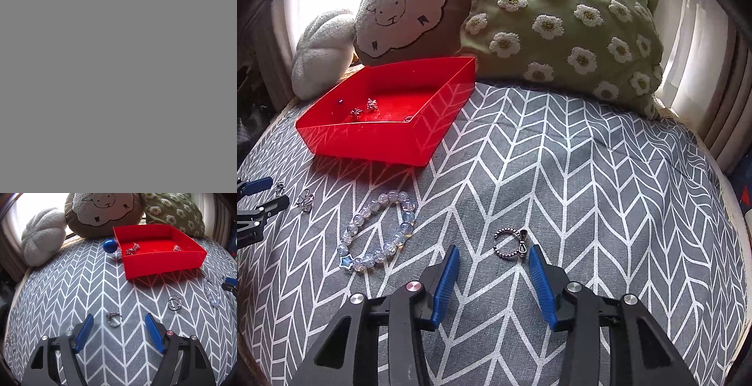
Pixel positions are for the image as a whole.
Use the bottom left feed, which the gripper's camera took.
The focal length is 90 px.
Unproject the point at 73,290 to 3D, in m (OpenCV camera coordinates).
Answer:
(-0.095, -0.002, 0.177)

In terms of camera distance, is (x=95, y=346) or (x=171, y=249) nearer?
(x=95, y=346)

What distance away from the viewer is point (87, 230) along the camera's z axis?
29.3 cm

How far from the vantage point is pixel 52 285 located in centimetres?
20.3

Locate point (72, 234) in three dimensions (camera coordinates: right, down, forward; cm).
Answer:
(-28.8, -35.6, 43.4)

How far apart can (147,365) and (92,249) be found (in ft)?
1.070

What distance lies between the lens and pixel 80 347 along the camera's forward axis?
2.49 inches

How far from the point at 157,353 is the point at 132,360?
3.4 cm

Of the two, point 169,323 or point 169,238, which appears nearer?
point 169,323

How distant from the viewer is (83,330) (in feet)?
0.259

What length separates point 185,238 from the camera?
0.173 meters

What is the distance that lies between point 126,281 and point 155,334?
111 mm

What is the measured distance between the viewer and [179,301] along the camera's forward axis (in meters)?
0.125

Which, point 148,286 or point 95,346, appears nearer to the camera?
point 95,346

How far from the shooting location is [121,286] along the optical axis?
0.162 m

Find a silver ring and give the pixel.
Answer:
[113,319]

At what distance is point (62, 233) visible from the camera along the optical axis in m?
0.286

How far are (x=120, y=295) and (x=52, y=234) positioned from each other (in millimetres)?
374
